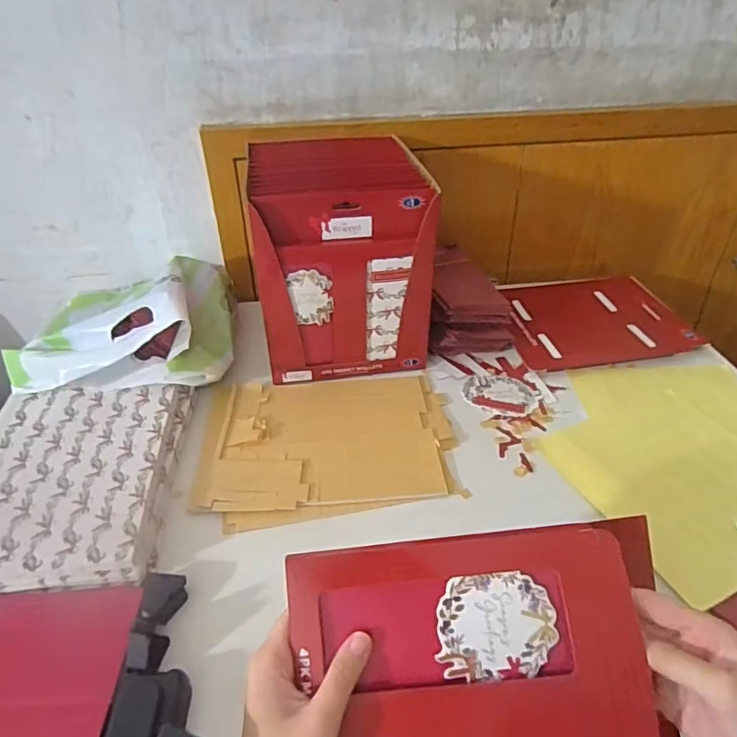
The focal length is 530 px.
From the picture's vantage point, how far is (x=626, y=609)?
1.045ft

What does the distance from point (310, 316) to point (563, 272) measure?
0.51 m

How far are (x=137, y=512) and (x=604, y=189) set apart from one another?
81.5 cm

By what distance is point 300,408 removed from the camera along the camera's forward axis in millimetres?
644

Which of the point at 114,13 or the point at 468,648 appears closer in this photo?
the point at 468,648

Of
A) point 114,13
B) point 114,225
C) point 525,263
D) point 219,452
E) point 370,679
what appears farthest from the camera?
point 525,263

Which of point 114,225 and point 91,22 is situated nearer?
point 91,22

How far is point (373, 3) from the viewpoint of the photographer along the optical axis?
678 mm

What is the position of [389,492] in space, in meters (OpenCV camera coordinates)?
(0.022, 0.127, 0.548)

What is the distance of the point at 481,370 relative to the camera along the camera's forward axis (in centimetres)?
70.6

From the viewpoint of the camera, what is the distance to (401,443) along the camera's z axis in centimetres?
59.6

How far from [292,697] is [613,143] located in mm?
840

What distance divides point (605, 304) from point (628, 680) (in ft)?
1.99

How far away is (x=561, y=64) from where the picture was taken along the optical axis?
744 millimetres

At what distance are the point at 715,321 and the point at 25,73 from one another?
47.18 inches

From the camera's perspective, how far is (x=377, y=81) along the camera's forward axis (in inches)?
28.78

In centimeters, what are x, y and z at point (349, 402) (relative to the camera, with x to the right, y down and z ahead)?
(-2.3, 4.2, 65.7)

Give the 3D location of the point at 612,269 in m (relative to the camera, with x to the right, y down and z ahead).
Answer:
(0.438, -0.178, 0.953)

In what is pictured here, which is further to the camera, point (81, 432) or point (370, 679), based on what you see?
point (81, 432)

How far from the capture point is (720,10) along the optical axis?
0.73 m

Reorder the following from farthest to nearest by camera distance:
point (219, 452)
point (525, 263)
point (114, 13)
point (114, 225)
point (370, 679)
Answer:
point (525, 263) > point (114, 225) > point (114, 13) > point (219, 452) > point (370, 679)

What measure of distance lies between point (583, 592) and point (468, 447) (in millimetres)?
281

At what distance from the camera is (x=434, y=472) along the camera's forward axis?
0.56 meters
